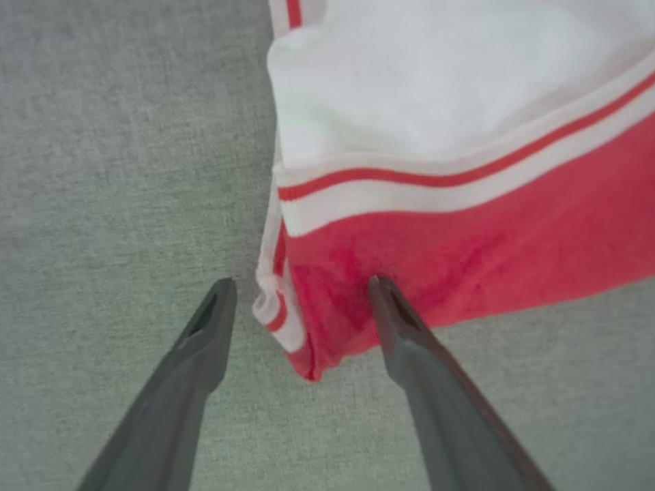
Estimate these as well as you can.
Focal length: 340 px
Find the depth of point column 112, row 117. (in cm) 10.2 cm.
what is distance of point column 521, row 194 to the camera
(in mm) 112 mm.
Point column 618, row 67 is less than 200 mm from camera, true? Yes.
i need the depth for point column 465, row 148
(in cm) 10.6 cm.
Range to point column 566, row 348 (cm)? 13.0 cm.
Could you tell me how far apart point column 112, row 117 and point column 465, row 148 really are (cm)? 11.4 cm.
